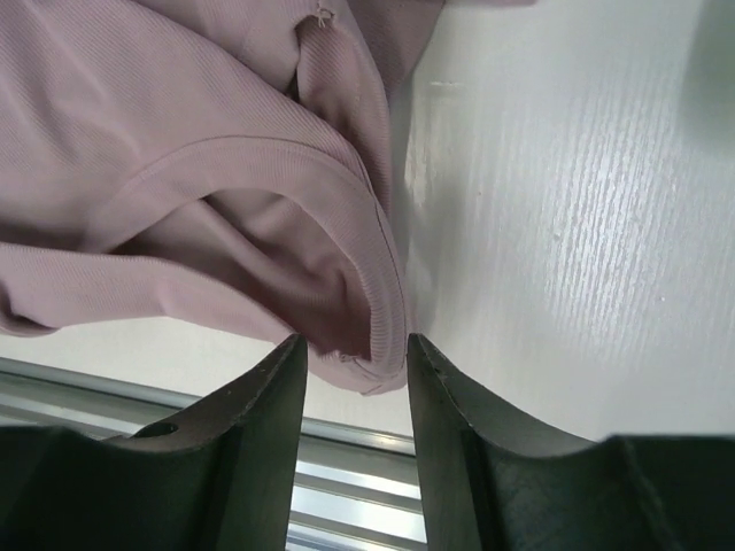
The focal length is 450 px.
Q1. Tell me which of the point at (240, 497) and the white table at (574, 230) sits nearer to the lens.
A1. the point at (240, 497)

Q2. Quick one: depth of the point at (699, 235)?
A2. ~17.9 cm

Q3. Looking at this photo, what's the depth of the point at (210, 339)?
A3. ~25.9 cm

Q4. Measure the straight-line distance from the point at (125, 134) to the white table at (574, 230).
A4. ~20.5 cm

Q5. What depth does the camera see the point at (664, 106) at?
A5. ~16.9 cm

